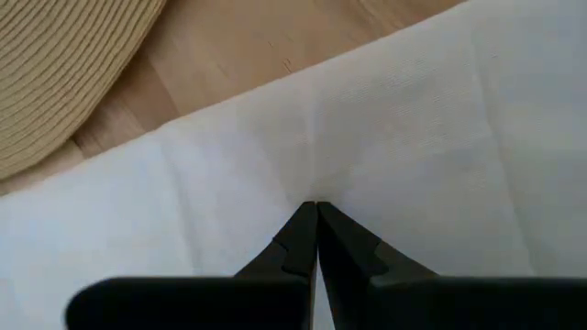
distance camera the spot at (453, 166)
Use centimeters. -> Around 9.8 centimeters
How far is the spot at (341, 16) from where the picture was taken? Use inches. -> Around 4.0 inches
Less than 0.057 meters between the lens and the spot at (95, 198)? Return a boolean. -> False
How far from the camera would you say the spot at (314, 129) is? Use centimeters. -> Around 10.7 centimeters
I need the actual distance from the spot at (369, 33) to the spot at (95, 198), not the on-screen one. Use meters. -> Around 0.128 meters
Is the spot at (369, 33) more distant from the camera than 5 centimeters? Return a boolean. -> True
